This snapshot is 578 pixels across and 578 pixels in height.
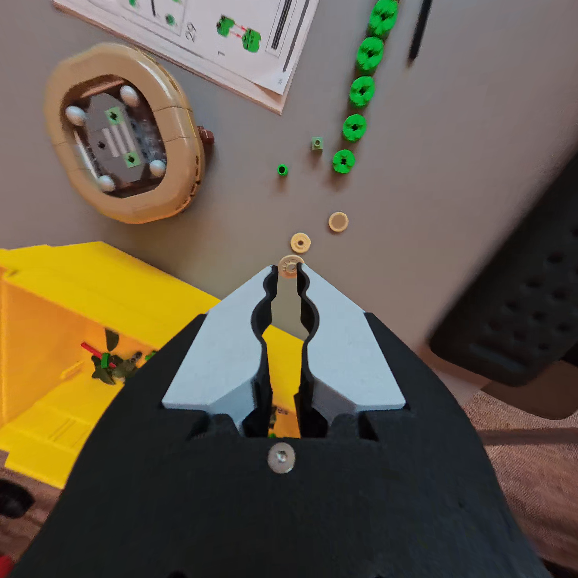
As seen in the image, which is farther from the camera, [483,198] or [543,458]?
[543,458]

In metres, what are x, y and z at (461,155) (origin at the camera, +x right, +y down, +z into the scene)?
(0.129, -0.100, 0.181)

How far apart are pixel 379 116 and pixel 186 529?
0.232 m

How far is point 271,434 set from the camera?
314 mm

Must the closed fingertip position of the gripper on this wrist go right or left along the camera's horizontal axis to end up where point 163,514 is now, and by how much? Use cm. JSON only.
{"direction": "left", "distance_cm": 2.2}

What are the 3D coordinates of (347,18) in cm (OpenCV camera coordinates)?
(3.9, -17.8, 16.0)

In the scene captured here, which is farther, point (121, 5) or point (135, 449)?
point (121, 5)

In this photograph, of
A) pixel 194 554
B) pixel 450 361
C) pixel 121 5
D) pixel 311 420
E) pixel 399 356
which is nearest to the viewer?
pixel 194 554

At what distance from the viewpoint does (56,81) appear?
145 millimetres

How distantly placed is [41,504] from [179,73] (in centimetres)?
327.0

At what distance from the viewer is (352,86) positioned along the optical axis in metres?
0.165

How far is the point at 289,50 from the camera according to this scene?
16.8cm

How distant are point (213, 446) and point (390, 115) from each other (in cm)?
22.2

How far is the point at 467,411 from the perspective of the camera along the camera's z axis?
117.3 cm

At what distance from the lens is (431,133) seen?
0.178m

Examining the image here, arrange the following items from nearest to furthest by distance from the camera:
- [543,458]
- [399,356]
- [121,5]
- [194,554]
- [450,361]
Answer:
[194,554] < [399,356] < [121,5] < [450,361] < [543,458]

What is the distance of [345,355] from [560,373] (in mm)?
457

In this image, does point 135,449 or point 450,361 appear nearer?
point 135,449

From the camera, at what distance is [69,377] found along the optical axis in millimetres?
295

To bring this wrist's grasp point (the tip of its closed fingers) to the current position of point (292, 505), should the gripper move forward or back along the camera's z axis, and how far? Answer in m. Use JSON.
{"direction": "back", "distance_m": 0.109}

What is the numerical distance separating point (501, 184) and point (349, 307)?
18.5 cm

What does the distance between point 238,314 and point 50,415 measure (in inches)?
12.37

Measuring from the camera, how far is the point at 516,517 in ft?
4.591

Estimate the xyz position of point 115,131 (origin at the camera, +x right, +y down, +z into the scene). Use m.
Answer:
(-0.107, -0.098, 0.150)

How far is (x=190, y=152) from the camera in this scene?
0.154m

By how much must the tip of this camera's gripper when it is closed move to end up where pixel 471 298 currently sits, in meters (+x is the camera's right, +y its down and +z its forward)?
(0.160, 0.023, 0.058)

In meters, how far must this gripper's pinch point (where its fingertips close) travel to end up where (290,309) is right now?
0.100
